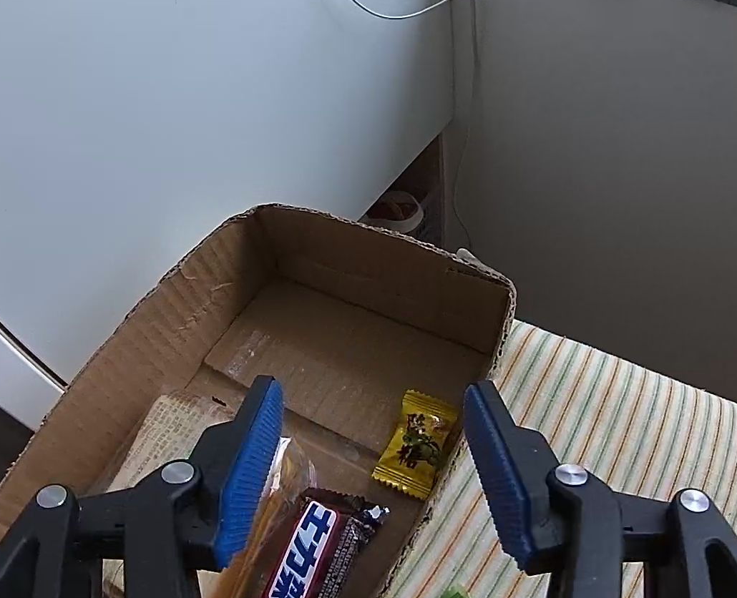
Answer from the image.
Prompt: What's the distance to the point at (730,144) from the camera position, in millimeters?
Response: Roughly 393 mm.

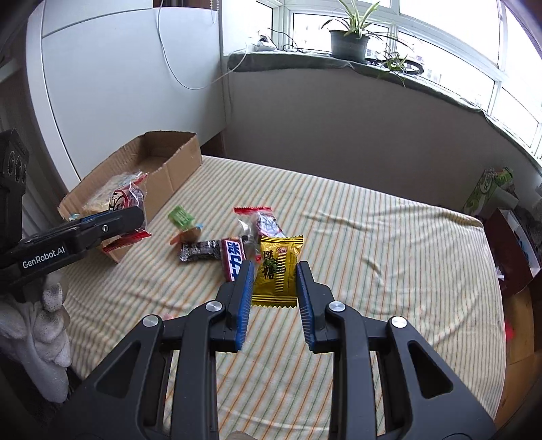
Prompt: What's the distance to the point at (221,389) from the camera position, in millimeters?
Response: Roughly 135 mm.

